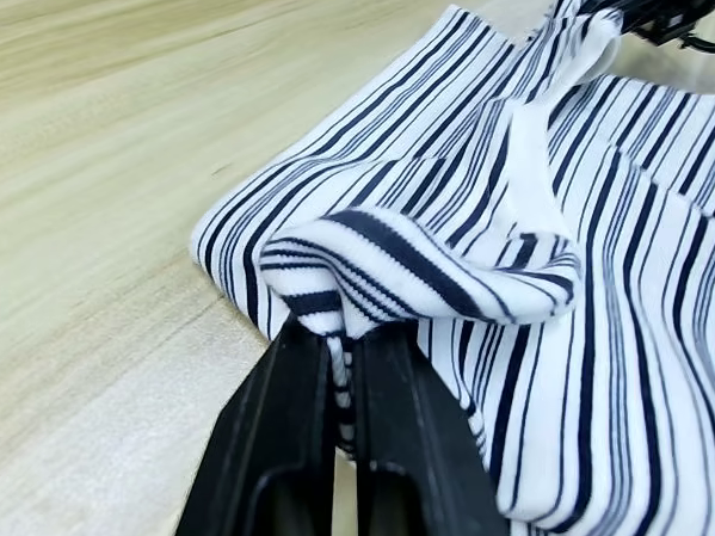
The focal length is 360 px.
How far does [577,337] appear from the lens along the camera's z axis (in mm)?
115

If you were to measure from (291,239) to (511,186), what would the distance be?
109mm

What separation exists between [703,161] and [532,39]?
0.122 meters

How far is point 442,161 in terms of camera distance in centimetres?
16.5

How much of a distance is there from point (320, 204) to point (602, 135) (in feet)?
0.560

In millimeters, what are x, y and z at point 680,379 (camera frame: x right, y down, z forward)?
(105, 36, 116)

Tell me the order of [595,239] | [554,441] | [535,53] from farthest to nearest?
1. [535,53]
2. [595,239]
3. [554,441]

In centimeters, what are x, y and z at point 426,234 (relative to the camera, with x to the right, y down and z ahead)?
(1.5, -0.7, 7.7)

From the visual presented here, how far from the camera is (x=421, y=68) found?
0.707ft

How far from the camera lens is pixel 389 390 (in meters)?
0.060

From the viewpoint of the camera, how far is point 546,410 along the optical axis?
0.096 m

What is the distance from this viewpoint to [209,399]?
98 mm

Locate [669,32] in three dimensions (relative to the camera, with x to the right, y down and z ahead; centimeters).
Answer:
(19.4, -14.6, 23.0)

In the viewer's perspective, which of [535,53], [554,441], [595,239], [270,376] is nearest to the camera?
[270,376]

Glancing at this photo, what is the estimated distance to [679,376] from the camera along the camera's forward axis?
0.117 metres

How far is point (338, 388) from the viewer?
0.069 m

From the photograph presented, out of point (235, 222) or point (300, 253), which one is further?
point (235, 222)

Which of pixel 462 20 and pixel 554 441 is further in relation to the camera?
pixel 462 20

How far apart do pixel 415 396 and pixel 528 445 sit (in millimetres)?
53

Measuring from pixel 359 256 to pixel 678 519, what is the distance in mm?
112

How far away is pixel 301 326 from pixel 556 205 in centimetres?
13.2

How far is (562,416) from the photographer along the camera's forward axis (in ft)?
0.317

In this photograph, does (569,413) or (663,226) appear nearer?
(569,413)
